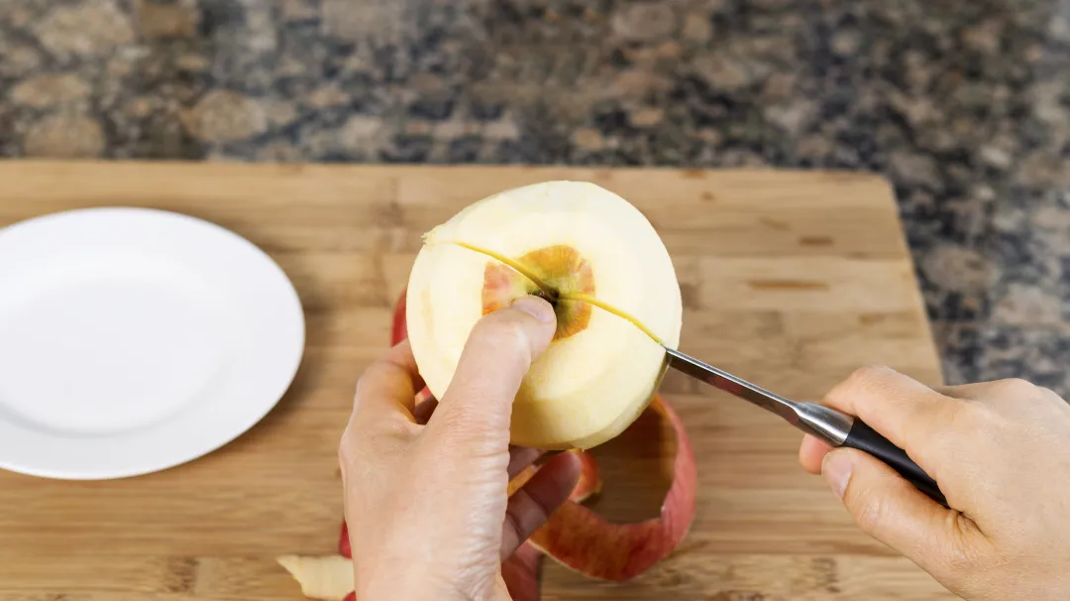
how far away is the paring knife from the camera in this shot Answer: 37.5 cm
